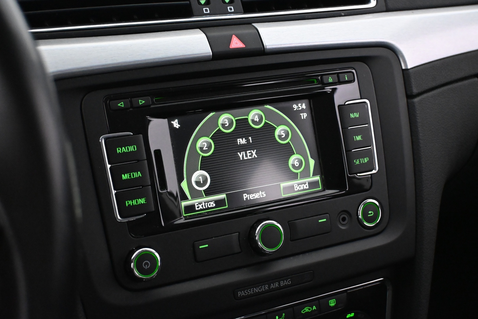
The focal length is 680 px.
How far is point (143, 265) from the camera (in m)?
0.43
